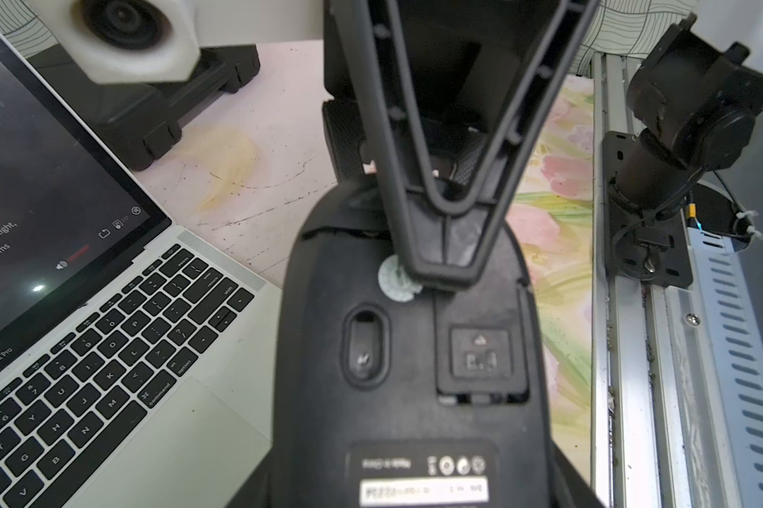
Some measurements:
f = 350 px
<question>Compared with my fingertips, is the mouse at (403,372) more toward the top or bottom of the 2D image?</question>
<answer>Top.</answer>
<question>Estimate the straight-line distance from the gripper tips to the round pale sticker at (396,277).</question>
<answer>About 4.9 cm.</answer>
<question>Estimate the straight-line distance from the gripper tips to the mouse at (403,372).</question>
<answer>About 3.8 cm.</answer>
